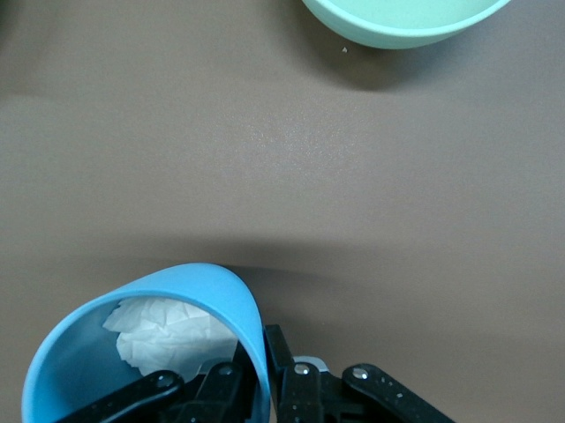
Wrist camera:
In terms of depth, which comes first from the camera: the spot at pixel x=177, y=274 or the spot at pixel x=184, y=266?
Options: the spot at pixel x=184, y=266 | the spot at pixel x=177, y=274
the spot at pixel x=177, y=274
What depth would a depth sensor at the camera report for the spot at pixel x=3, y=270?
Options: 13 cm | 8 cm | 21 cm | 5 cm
21 cm
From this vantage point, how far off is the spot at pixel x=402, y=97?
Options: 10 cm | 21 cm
21 cm
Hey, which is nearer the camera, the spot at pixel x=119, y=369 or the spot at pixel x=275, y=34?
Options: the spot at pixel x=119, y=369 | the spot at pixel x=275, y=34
the spot at pixel x=119, y=369
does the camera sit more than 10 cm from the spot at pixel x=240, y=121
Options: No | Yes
Yes
